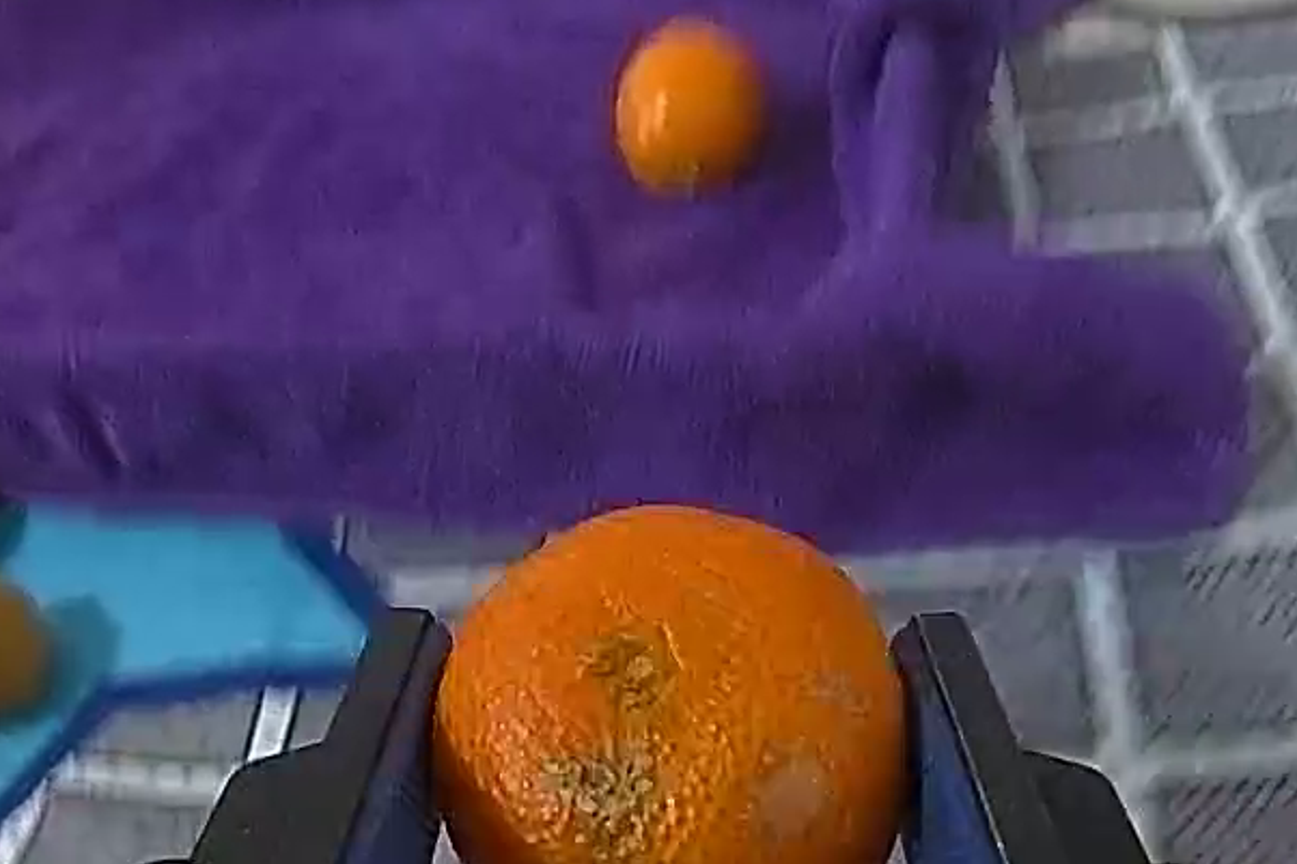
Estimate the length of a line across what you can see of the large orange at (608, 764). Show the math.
Real size ≈ 3.7 cm
Endpoints: (444, 819), (893, 669)
Size in the image = √((893 - 444)² + (819 - 669)²) = 473 px
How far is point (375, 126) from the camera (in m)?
0.324
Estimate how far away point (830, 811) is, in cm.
9.2
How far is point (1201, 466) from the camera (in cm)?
19.4
